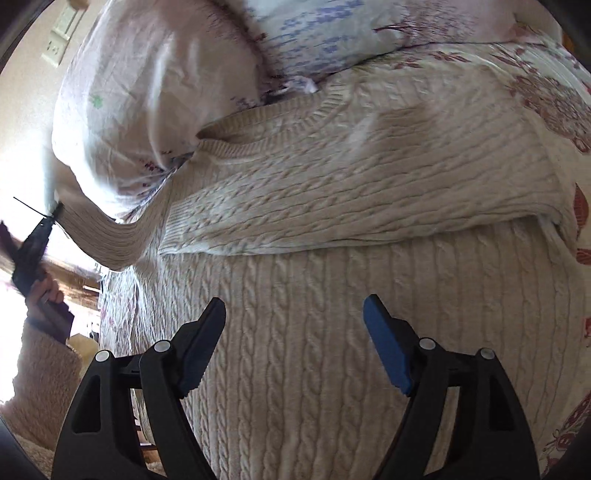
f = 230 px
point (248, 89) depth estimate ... 234 mm
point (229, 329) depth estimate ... 208 mm
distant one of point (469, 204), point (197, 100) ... Point (197, 100)
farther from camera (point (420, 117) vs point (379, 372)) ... Point (420, 117)
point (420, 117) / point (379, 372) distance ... 210 mm
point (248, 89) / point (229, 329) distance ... 278 mm
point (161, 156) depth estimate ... 282 mm
